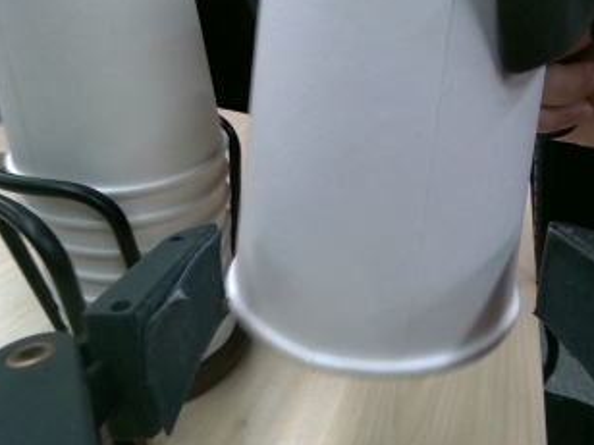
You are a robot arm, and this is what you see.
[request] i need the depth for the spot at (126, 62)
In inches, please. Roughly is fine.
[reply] Somewhere near 6 in.
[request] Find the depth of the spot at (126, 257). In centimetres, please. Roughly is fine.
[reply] 17 cm.
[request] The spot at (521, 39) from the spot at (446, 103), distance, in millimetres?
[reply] Around 17 mm.
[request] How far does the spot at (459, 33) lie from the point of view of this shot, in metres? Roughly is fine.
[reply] Somewhere near 0.07 m.
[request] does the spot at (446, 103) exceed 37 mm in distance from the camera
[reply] yes
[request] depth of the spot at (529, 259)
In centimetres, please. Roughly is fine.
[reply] Looks like 34 cm.
